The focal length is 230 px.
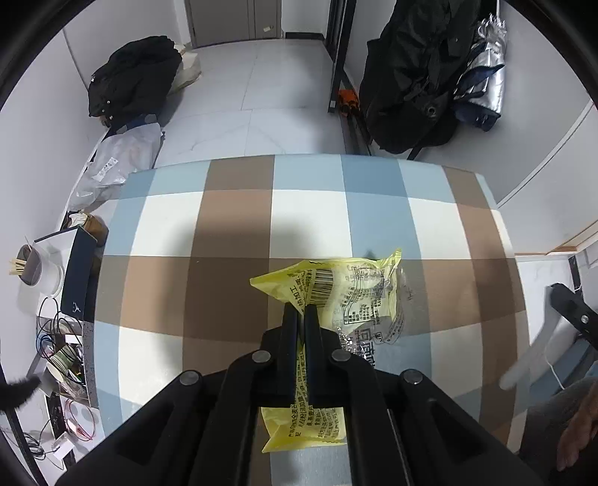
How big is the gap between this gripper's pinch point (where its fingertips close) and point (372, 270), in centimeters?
5.3

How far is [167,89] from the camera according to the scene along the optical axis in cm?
67.1

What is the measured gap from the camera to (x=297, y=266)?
0.122 meters

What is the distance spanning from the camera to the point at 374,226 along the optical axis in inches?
7.34

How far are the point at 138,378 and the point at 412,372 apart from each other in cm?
18.7

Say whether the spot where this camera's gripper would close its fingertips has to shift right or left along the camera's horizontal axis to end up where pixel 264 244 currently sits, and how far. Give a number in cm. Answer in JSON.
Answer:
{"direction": "left", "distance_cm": 2.6}

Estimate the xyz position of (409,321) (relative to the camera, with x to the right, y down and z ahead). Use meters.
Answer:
(0.087, 0.051, 0.160)

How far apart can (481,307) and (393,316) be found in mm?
111

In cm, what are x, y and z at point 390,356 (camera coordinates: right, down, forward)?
(6.8, 7.5, 14.9)

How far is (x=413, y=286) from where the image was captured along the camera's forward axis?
0.170 m

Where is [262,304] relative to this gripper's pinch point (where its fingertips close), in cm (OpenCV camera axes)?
(-2.5, 0.0, 2.9)

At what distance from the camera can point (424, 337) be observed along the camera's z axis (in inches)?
6.11

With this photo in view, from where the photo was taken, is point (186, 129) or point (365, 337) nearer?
point (365, 337)

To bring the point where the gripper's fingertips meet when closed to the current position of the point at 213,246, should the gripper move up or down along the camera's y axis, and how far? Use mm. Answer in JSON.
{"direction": "up", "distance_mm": 41}

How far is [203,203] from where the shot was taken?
0.186 metres

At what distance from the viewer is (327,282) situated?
0.410 ft

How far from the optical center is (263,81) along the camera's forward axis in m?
1.001

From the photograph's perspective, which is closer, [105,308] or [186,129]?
[105,308]

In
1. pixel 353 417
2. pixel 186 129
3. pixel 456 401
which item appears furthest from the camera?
pixel 186 129

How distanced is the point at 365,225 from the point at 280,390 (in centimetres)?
15.2

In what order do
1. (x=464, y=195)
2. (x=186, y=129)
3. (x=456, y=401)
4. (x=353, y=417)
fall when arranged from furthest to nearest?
(x=186, y=129) > (x=464, y=195) > (x=456, y=401) > (x=353, y=417)

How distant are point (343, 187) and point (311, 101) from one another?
99.8 centimetres

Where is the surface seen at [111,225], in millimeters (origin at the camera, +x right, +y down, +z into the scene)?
(-188, -30, 175)

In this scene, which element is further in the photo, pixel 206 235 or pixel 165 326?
pixel 206 235

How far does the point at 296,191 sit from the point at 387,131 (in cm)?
32.5

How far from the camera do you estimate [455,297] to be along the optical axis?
167 millimetres

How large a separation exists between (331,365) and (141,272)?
16.9 cm
